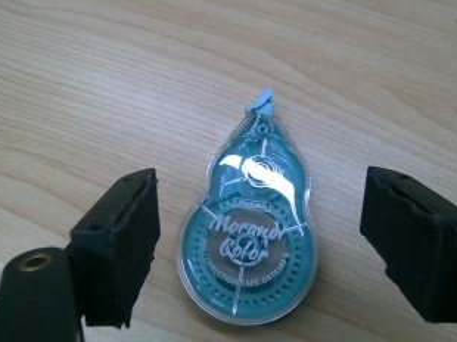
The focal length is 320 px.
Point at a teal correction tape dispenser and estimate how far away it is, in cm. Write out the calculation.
Location: (246, 255)
Edge pixels: (219, 317), (294, 148)
Apparent size = sqrt((294 - 219)^2 + (317 - 148)^2) = 185 px
True size ≈ 6.9 cm
Depth = focal length * true size / apparent size = 320 * 6.9 / 185 = 11.9 cm
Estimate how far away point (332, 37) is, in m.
0.165
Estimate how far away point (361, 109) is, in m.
0.148
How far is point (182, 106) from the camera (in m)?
0.154
